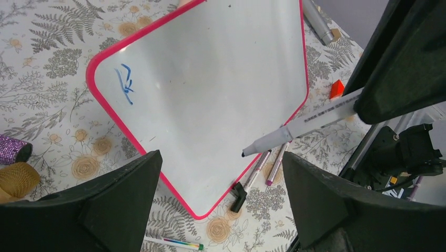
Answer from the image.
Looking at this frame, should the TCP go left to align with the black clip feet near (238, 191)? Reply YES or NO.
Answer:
NO.
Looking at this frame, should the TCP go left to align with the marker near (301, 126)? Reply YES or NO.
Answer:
NO.
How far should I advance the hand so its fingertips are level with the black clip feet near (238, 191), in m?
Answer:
0.084
